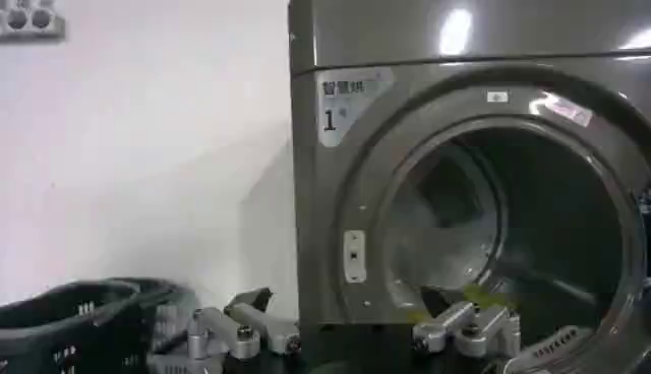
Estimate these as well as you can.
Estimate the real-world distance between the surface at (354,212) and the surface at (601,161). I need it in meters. approximately 0.063 m
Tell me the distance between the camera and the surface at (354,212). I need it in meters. approximately 0.082 m
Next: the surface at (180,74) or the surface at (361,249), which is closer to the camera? the surface at (361,249)
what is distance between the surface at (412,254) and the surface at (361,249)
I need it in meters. approximately 0.108 m
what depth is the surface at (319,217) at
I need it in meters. approximately 0.081 m
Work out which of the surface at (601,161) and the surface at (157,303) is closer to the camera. the surface at (601,161)
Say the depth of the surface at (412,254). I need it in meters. approximately 0.182 m
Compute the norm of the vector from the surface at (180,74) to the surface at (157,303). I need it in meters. approximately 0.135 m
